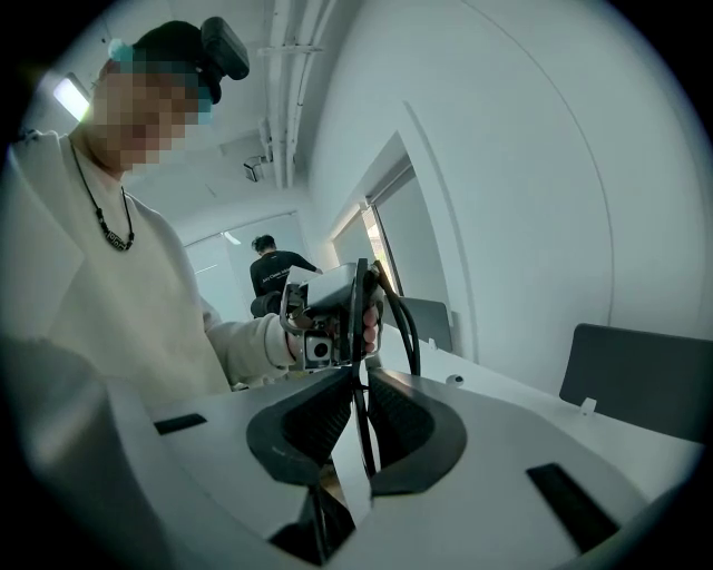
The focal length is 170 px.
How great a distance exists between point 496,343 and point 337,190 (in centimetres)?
156.2

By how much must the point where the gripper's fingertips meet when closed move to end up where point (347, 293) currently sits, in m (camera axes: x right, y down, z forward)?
(-0.004, -0.043, 0.040)

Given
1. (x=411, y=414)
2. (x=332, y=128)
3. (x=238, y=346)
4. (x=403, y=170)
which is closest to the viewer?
(x=411, y=414)

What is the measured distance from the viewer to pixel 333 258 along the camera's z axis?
250.0 centimetres

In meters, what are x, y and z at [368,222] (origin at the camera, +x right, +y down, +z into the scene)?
(0.074, -0.534, 1.437)

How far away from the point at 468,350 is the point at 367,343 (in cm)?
67.6

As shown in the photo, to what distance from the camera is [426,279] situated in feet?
3.398

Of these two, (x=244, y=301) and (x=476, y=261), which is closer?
(x=476, y=261)

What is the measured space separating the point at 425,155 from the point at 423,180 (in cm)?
10.2

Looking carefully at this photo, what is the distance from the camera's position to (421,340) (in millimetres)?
819

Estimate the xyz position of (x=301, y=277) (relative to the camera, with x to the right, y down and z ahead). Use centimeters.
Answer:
(-8.4, -0.6, 23.3)

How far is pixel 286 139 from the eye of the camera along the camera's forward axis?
142.7 cm

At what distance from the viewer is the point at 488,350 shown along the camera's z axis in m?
0.542

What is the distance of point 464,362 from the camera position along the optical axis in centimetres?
56.7

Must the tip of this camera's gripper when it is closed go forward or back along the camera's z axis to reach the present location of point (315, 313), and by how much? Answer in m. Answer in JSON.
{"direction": "forward", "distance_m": 0.089}

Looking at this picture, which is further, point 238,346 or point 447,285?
point 447,285

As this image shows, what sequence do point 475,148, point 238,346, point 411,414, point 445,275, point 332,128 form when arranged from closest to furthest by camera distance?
1. point 411,414
2. point 238,346
3. point 475,148
4. point 445,275
5. point 332,128

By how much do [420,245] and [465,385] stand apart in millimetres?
785

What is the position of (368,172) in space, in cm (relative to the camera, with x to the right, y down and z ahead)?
(5.1, -68.1, 92.6)

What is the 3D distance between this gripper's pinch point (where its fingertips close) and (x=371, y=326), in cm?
6.6

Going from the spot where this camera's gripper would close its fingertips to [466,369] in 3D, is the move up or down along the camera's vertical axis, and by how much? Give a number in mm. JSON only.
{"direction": "down", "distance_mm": 275}

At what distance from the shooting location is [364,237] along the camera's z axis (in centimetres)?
157.4

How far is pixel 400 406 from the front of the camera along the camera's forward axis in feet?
0.230

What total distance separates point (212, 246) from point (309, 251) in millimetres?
1439

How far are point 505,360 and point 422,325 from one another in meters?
0.392

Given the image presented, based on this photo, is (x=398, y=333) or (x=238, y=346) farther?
(x=398, y=333)

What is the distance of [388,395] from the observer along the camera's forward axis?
0.259 ft
